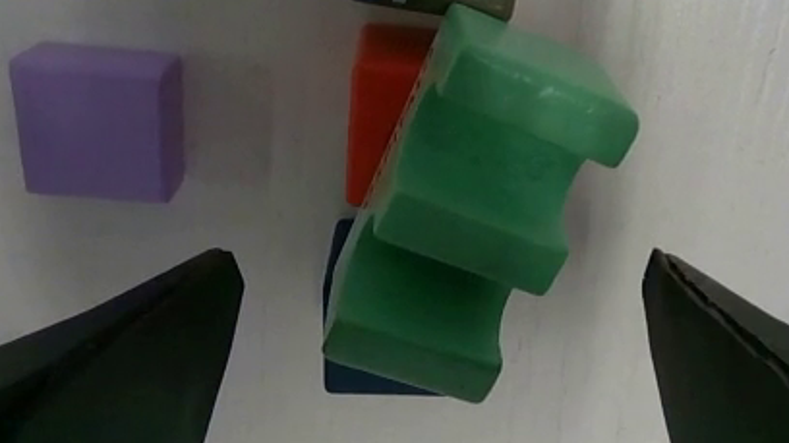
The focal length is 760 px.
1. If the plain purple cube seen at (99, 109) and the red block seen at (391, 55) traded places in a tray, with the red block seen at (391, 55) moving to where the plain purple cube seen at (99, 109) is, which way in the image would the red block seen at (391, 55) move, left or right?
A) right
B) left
B
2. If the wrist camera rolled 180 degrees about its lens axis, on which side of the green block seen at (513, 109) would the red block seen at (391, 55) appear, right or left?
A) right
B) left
A
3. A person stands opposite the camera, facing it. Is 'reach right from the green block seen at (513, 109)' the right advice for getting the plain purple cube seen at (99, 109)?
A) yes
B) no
A
